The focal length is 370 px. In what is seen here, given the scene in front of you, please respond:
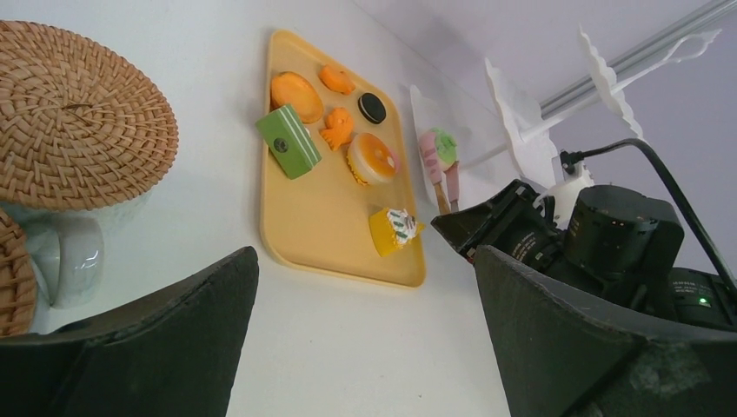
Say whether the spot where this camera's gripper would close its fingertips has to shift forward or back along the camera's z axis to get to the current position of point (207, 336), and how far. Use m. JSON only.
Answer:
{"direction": "back", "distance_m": 0.048}

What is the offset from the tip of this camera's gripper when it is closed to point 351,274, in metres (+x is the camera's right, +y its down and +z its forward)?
(-0.018, 0.048, 0.233)

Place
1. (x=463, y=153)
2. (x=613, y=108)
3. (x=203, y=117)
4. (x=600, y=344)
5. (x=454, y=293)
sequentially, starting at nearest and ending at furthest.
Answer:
(x=600, y=344) → (x=203, y=117) → (x=613, y=108) → (x=454, y=293) → (x=463, y=153)

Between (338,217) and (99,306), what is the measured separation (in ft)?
0.749

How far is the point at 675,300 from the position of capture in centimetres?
28.4

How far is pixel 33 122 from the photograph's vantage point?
0.160 m

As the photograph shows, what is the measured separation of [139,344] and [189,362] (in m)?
0.024

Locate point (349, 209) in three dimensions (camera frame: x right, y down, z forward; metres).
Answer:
(-0.023, 0.000, 0.423)

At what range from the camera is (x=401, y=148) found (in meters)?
0.556

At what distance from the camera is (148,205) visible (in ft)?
0.887

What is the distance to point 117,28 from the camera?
312 millimetres

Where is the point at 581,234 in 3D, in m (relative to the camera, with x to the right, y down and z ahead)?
(0.166, 0.019, 0.292)

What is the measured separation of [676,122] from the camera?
29.53 inches

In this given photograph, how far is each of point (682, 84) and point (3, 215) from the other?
3.370 feet

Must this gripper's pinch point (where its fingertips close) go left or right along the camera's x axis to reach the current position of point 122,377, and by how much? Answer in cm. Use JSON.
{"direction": "left", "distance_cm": 4.4}

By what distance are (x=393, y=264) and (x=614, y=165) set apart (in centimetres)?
65.8

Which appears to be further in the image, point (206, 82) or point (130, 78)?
point (206, 82)

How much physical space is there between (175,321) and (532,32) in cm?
86.5

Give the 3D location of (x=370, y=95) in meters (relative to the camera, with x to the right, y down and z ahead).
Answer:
(0.000, -0.165, 0.540)

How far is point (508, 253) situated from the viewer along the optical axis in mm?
378

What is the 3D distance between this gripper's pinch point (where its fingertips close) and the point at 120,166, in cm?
12.8

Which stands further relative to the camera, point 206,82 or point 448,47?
point 448,47

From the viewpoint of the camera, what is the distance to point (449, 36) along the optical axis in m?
0.753

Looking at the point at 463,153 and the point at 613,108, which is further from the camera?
the point at 463,153

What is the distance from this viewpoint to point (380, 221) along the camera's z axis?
1.378 ft

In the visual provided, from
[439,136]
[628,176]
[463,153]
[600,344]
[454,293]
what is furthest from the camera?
[628,176]

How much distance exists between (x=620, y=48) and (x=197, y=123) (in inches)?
35.62
